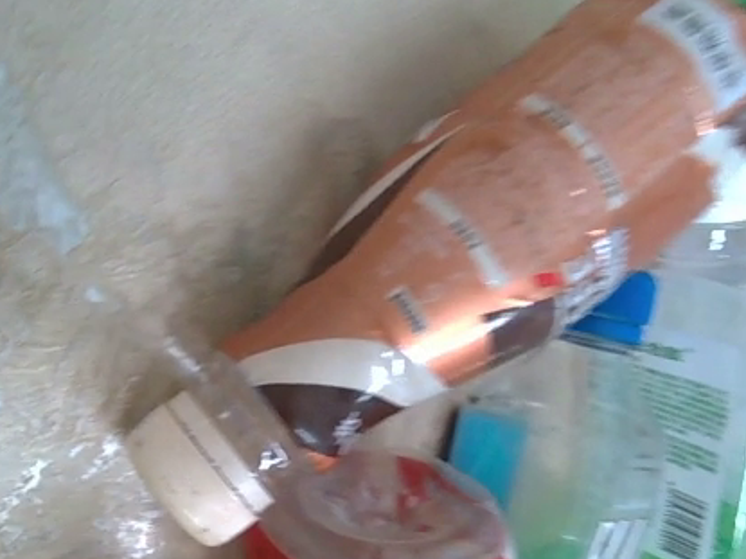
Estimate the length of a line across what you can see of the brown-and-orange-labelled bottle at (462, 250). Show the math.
Real span ≈ 5.2 cm
Endpoints: (390, 160), (538, 345)
Apparent span = √((538 - 390)² + (345 - 160)²) = 237 px
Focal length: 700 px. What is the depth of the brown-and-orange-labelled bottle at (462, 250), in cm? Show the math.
Distance = focal length · real span / apparent span = 700 · 5.2 / 237 = 15.4 cm
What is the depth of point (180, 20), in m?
0.138
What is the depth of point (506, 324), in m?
0.145
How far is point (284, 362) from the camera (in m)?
0.142
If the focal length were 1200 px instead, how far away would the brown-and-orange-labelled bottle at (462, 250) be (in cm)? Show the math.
Distance = focal length · real span / apparent span = 1200 · 5.2 / 237 = 26.3 cm
